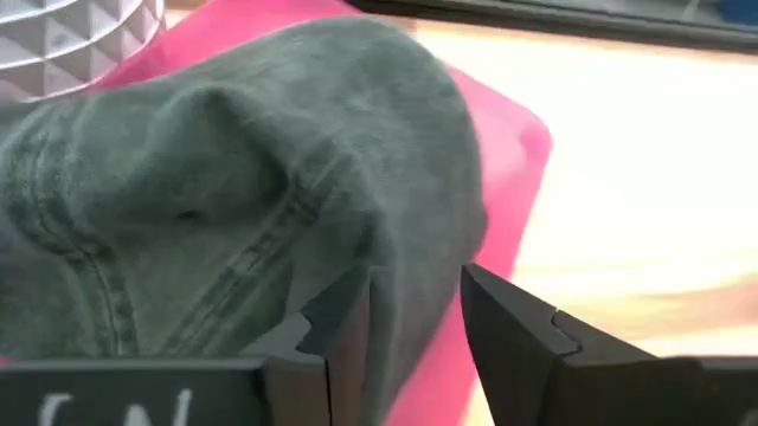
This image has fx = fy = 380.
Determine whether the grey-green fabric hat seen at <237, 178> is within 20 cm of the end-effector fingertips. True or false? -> True
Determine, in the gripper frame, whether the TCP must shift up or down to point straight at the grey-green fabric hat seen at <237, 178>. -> Up
